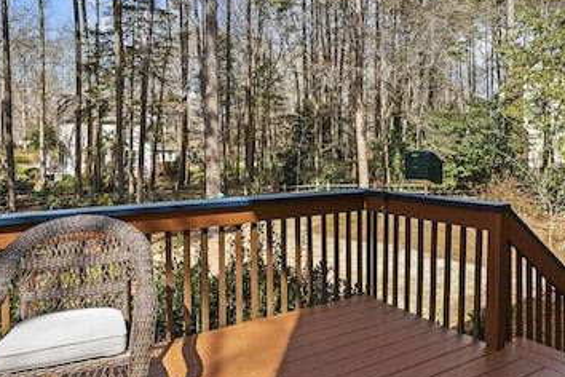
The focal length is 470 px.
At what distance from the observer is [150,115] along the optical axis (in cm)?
1678

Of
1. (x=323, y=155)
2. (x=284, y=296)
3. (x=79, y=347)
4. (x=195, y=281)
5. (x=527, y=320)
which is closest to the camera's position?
(x=79, y=347)

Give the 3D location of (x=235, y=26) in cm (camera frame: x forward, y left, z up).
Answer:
(1672, 167, 591)

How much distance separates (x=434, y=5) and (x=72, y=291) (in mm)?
13532

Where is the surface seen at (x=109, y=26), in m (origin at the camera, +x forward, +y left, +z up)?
(14.21, 5.20, 4.95)

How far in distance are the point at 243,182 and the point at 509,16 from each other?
36.3ft

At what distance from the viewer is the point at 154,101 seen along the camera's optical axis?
1627cm

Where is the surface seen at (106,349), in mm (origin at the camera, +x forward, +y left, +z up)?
(1941, 681, -617)

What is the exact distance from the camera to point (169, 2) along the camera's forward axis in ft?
49.3

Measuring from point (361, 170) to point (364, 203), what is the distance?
793cm

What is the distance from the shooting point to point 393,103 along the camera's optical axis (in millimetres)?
14379

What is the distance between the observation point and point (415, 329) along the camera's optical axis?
2984 mm

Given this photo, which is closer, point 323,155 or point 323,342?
point 323,342

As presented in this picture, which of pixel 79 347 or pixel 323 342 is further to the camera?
pixel 323 342

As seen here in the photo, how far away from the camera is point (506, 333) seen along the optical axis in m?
2.68

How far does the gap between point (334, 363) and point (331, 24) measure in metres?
15.2

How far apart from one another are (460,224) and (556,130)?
24.4 feet

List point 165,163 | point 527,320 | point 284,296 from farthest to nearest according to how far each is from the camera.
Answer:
1. point 165,163
2. point 284,296
3. point 527,320

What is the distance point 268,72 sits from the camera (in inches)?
670

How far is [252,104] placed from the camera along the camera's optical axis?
17.1 meters

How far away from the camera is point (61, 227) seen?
7.69 ft

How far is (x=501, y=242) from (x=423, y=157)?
38.4ft

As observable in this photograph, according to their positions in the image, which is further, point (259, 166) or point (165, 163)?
point (165, 163)
